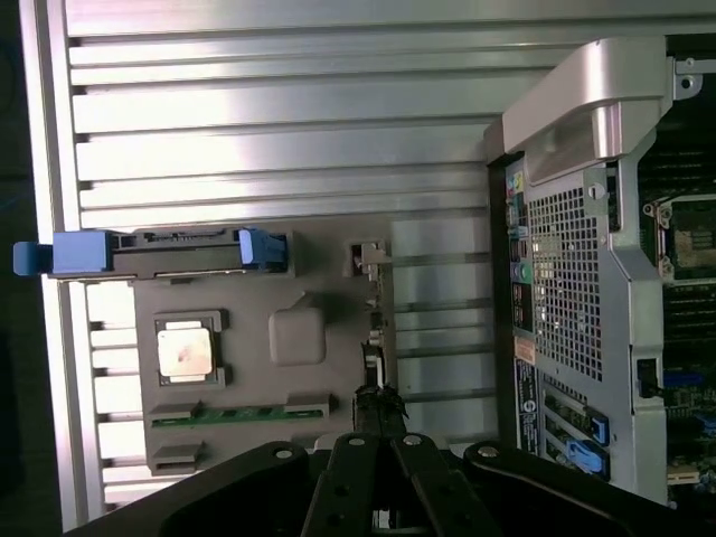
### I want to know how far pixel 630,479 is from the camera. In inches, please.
8.8 in.

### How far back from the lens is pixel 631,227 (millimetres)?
230 mm.

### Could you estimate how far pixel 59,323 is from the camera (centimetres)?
37.5 cm.

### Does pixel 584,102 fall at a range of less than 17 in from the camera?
Yep.

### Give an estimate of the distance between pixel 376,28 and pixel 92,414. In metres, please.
0.412 m.

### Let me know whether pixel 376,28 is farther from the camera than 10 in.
Yep.

